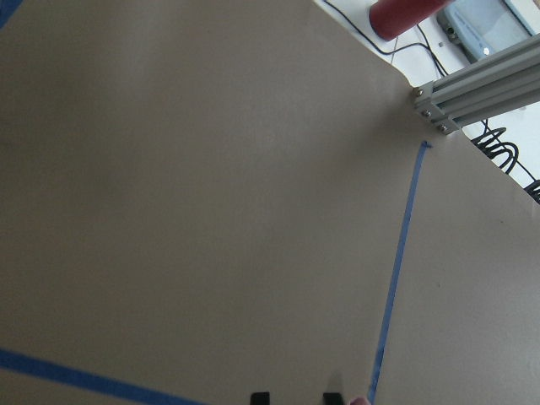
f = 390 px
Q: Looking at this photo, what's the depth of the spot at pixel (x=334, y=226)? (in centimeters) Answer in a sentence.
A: The camera is 37.7 centimeters from the spot at pixel (x=334, y=226).
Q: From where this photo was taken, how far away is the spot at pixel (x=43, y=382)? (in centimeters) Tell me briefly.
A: Roughly 23.1 centimeters.
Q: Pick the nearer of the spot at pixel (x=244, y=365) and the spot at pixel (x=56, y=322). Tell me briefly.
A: The spot at pixel (x=56, y=322), by the look of it.
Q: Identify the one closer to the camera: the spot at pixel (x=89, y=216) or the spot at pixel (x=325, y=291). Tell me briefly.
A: the spot at pixel (x=89, y=216)
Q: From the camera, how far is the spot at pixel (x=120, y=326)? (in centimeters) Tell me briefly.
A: Maybe 25.9 centimeters.
